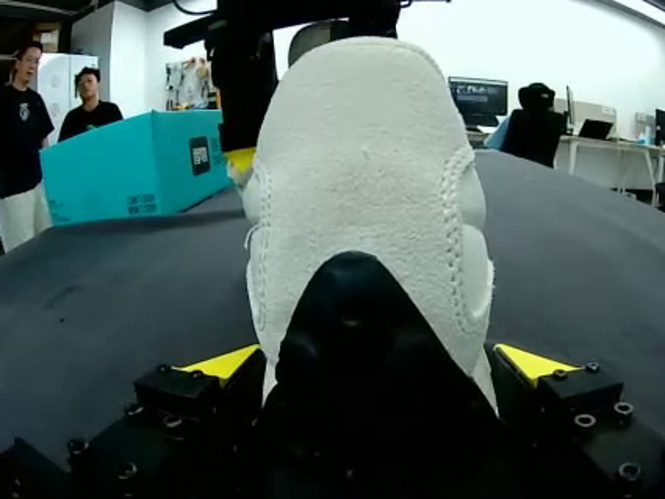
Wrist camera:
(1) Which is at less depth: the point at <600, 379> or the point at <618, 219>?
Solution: The point at <600, 379>, it seems.
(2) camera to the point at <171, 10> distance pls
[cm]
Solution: 271cm from the camera.
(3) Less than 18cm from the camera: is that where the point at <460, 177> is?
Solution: yes
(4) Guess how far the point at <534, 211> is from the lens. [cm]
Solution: About 31cm.
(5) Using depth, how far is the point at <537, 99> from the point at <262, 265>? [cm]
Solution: 219cm or so.
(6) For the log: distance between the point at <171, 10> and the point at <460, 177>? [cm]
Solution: They're about 423cm apart.
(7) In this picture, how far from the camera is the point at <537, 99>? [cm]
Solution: That's 160cm.
